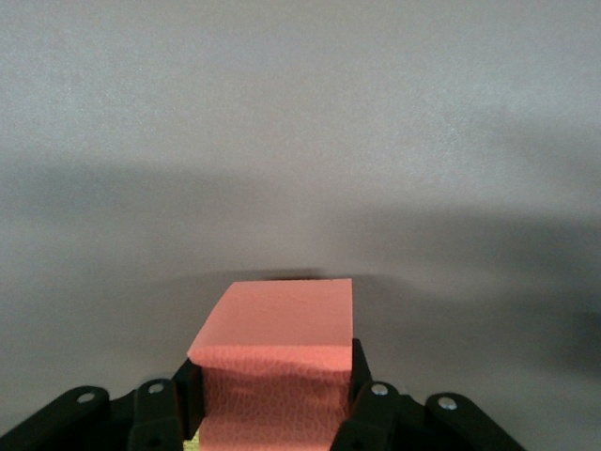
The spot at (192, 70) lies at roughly 19 cm from the camera.
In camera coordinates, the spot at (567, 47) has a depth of 19 cm.
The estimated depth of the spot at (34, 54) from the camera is 19 cm.
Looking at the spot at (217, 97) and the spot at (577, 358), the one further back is the spot at (577, 358).
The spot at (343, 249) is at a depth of 21 cm.
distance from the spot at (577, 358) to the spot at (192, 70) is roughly 29 cm
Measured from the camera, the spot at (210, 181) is 20 cm away.
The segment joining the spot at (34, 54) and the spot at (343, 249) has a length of 19 cm.
